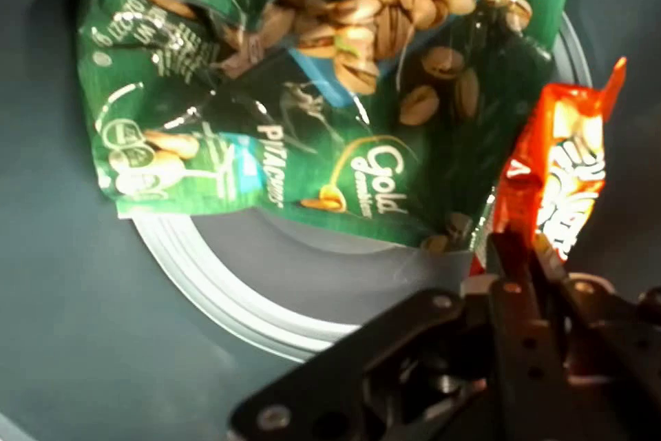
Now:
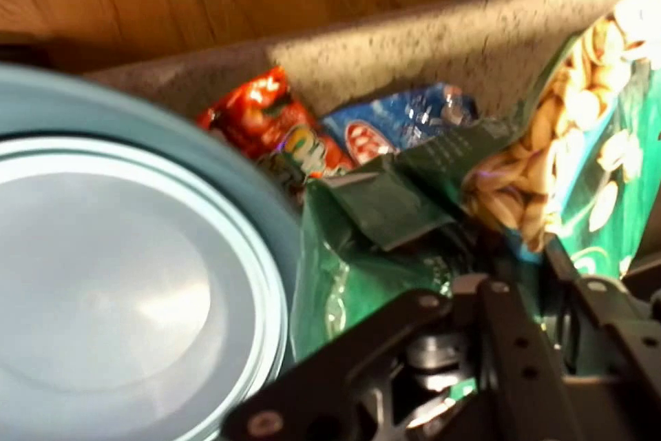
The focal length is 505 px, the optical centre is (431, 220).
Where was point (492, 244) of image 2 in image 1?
moved
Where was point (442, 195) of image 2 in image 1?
moved
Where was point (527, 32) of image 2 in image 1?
out of view
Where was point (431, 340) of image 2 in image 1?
moved
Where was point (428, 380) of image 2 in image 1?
moved
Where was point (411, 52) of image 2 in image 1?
out of view
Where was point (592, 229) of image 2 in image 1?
moved
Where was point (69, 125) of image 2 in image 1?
out of view
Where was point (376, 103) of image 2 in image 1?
out of view
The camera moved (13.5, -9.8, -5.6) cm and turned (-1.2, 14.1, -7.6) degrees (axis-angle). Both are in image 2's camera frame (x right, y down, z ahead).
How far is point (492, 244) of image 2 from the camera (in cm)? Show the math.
Match in image 1: it moved, so can't triangulate
Depth ≈ 15.6 cm
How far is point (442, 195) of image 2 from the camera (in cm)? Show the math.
Match in image 1: it moved, so can't triangulate
Depth ≈ 16.4 cm
